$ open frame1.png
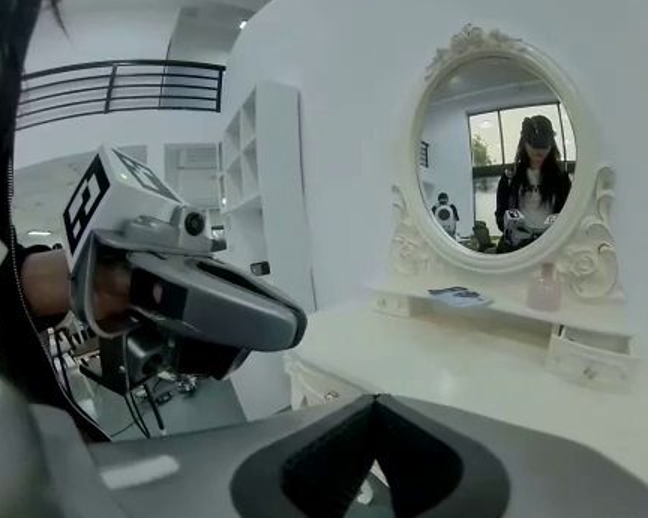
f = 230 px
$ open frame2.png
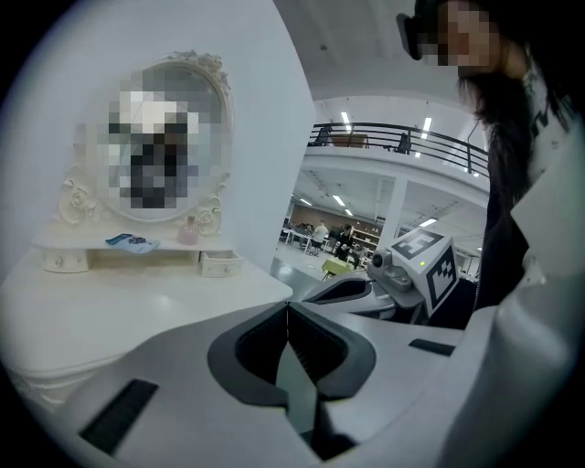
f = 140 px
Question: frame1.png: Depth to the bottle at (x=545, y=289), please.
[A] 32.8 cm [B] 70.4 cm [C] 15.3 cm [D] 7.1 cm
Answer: [A] 32.8 cm

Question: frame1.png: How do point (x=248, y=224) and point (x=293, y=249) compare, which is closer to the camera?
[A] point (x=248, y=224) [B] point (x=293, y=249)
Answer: [B] point (x=293, y=249)

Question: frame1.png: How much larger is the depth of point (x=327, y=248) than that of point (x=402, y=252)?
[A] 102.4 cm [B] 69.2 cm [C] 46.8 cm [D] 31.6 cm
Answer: [C] 46.8 cm

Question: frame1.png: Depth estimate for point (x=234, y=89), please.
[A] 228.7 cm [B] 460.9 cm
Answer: [A] 228.7 cm

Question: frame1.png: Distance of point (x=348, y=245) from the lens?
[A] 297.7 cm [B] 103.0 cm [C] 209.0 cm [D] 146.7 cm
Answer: [B] 103.0 cm

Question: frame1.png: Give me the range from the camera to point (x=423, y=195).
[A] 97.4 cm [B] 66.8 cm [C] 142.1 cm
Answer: [B] 66.8 cm

